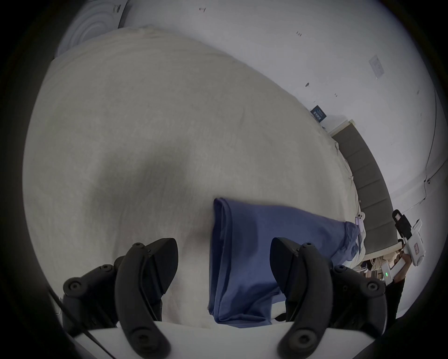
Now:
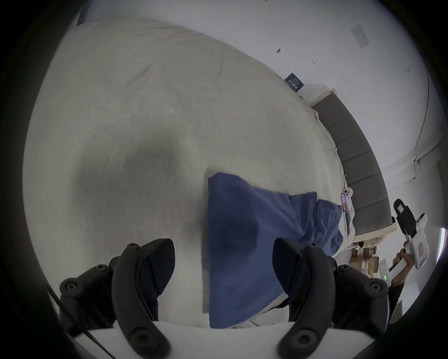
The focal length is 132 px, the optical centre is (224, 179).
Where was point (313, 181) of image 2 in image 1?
[336, 207]
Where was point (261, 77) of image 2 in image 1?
[299, 117]
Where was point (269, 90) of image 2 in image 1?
[306, 130]
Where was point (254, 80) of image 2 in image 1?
[297, 122]
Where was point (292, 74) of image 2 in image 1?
[317, 106]
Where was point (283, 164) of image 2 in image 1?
[321, 195]
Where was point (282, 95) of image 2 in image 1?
[313, 132]
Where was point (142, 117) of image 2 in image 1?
[260, 161]
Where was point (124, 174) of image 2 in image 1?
[263, 201]
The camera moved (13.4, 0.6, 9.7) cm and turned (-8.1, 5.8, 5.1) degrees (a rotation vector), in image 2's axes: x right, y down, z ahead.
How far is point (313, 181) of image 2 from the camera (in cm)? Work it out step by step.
In image 1: (336, 207)
Lens distortion: too large to triangulate
Estimated depth ≈ 33.7 cm
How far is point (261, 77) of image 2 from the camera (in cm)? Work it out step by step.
In image 1: (299, 117)
Lens distortion: too large to triangulate
Estimated depth ≈ 43.5 cm
